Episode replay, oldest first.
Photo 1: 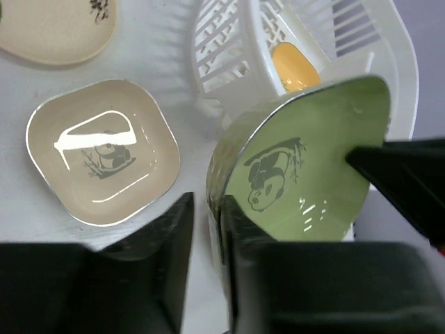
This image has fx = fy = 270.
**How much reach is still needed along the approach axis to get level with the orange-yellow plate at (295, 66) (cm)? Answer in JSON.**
{"estimate_cm": 37}

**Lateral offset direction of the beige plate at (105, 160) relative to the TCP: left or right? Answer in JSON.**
{"estimate": "left"}

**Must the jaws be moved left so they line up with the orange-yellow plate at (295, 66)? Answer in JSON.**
{"estimate": false}

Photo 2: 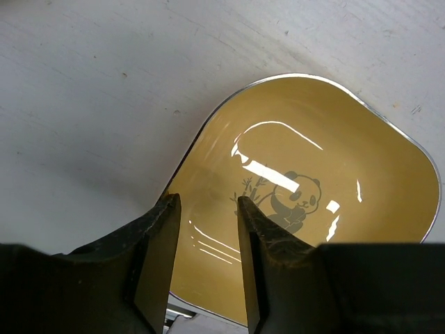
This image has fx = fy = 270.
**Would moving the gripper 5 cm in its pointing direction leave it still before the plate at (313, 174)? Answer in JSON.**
{"estimate": false}

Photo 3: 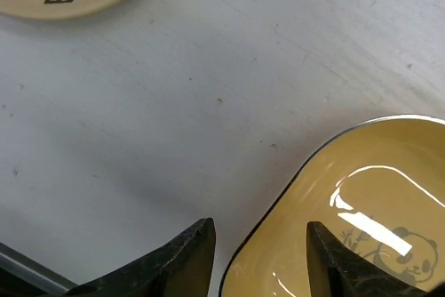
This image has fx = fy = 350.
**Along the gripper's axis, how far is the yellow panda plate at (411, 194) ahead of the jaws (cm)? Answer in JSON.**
{"estimate_cm": 3}

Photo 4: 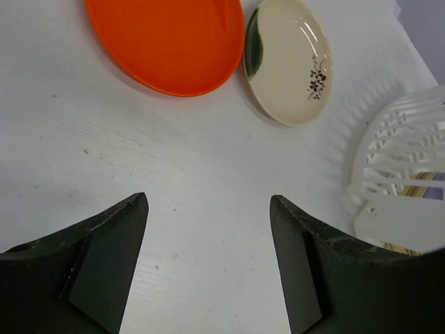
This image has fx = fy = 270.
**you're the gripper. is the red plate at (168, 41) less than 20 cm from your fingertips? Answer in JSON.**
{"estimate": true}

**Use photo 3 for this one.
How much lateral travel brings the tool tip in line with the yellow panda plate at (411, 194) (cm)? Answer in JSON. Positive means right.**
{"right_cm": 8}

